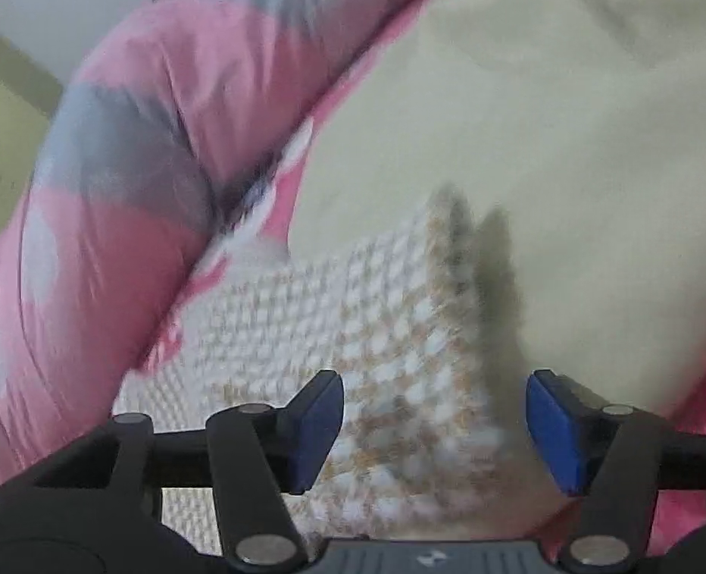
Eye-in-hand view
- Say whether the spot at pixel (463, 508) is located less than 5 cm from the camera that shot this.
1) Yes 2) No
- 2)
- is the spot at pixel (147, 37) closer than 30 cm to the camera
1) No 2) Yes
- 1)
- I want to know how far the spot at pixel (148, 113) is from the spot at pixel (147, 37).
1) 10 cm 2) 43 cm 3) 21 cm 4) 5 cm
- 1)
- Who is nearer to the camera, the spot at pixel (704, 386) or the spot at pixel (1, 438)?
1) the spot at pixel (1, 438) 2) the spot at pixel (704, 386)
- 2)
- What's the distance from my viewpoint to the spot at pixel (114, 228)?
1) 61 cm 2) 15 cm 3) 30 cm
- 1)
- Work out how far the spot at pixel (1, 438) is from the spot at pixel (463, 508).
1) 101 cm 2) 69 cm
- 2)
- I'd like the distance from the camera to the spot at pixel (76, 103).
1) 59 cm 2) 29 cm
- 1)
